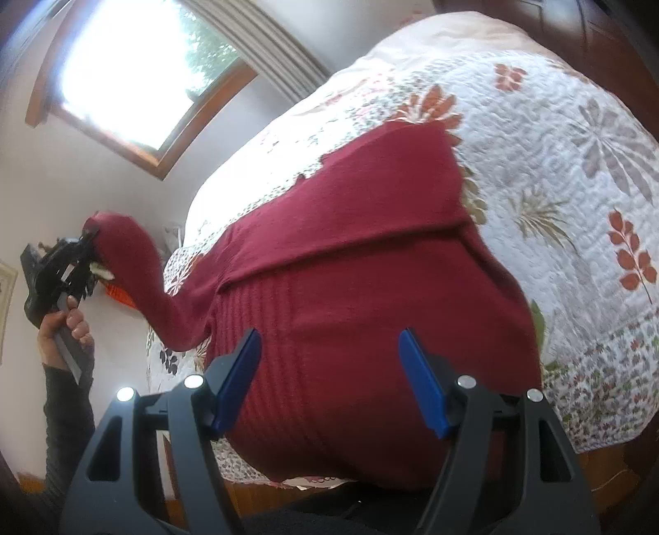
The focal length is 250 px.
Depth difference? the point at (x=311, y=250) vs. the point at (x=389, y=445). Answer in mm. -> I'd say 76 mm.
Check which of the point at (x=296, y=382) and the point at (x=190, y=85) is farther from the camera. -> That's the point at (x=190, y=85).
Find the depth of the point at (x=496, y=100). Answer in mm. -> It's roughly 248 mm from the lens.
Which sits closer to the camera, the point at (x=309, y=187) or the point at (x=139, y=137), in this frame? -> The nearer one is the point at (x=309, y=187).
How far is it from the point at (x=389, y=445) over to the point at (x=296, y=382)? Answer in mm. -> Straight line: 117 mm.
